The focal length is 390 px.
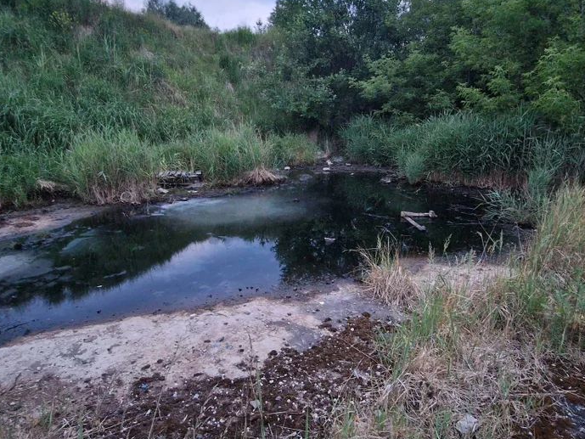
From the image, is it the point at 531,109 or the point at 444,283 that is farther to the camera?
the point at 531,109

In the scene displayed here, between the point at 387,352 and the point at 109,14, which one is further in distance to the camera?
the point at 109,14

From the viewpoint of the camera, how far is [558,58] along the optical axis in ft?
20.2

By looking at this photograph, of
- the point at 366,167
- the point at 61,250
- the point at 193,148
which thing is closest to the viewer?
the point at 61,250

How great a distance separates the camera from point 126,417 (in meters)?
2.30

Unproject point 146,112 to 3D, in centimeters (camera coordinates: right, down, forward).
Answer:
(-415, -309, 1145)

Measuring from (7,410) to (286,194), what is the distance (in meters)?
7.00

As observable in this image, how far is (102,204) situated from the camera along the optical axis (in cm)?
771

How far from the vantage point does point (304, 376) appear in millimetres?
2646

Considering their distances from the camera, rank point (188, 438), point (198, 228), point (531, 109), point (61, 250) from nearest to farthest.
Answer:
point (188, 438) → point (61, 250) → point (198, 228) → point (531, 109)

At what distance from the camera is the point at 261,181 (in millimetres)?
9631

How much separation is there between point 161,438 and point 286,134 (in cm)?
1130

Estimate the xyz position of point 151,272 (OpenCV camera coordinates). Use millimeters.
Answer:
(-1722, 657, 4932)

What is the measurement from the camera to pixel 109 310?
3973 mm

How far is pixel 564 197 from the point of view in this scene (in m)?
4.38

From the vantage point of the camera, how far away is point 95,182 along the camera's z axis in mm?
7714

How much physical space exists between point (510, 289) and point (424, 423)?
1.59 metres

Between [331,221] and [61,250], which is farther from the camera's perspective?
[331,221]

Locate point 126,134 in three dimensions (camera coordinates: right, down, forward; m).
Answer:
(-3.75, -1.95, 9.15)

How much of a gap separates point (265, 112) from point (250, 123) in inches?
72.1

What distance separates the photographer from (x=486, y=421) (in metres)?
2.04

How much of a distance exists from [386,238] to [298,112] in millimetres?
8876

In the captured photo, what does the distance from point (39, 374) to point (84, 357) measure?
0.28 m
